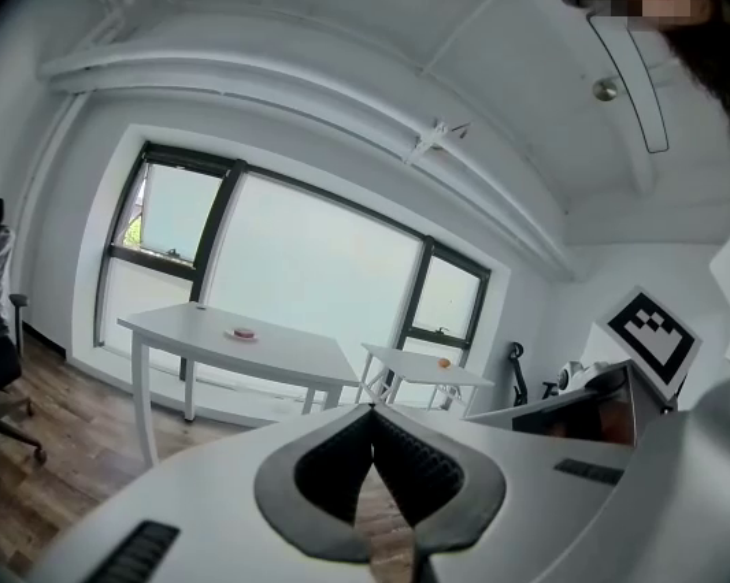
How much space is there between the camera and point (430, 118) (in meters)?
0.76

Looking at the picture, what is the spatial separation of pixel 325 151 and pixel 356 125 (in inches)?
8.38

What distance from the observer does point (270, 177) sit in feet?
3.64

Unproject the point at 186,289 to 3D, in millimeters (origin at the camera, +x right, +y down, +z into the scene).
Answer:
(-1081, -23, 1040)

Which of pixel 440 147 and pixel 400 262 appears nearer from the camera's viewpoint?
pixel 440 147

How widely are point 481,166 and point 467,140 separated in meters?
0.14

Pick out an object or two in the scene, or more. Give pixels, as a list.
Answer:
- white table [192, 331]
- white plate [232, 335]

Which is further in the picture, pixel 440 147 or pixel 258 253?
pixel 258 253

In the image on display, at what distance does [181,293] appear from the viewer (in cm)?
103.2

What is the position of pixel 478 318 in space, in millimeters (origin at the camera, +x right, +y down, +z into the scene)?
(1048, 241, 1746)

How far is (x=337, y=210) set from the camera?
50.81 inches

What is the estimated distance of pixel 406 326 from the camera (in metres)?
1.53

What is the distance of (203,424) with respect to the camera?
87.6cm

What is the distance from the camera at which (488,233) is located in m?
1.34

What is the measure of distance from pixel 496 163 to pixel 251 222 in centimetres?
142.6

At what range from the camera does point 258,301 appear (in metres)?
1.25

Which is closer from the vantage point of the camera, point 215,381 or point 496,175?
point 496,175

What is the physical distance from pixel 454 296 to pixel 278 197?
5.038 feet
